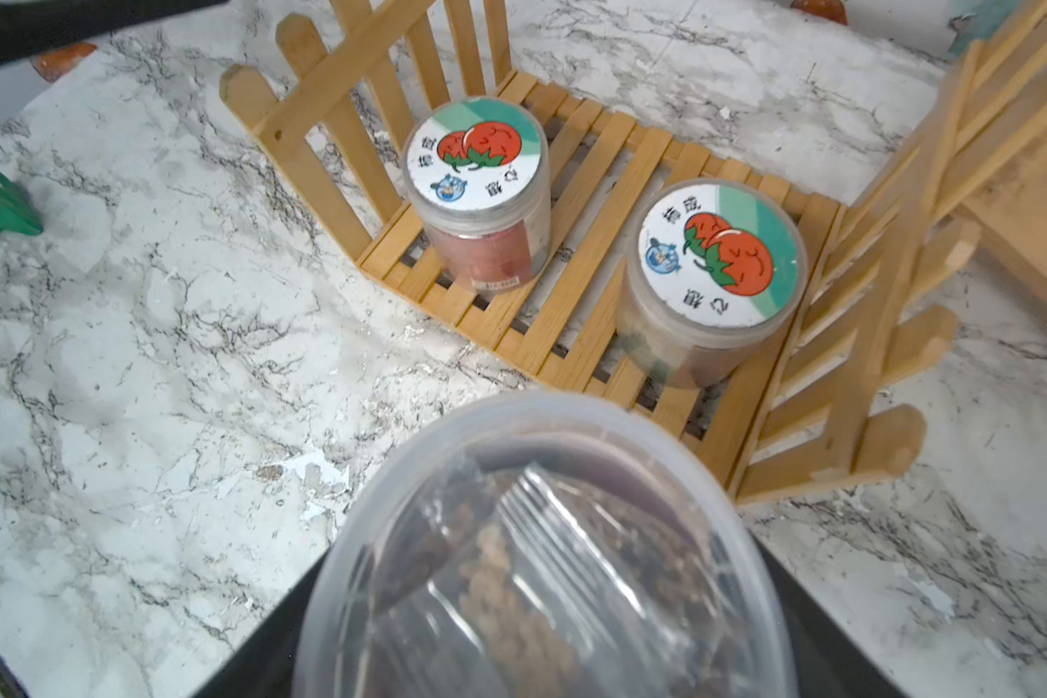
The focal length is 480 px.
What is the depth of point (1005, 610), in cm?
25.7
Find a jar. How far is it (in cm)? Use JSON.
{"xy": [716, 271], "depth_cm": 23.1}
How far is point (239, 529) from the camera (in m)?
0.30
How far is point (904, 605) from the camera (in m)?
0.26
